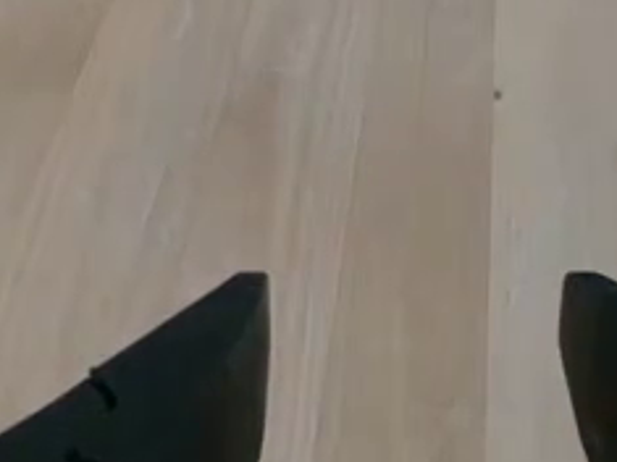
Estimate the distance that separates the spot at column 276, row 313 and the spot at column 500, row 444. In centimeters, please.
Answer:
Approximately 7.1cm.
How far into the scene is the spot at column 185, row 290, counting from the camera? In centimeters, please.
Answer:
Approximately 24.0cm.
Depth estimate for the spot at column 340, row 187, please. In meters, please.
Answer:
Approximately 0.269m.
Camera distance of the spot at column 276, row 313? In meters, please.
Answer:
Approximately 0.242m.
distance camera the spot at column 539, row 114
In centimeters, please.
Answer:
Approximately 30.3cm.
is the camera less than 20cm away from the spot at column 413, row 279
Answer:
No.
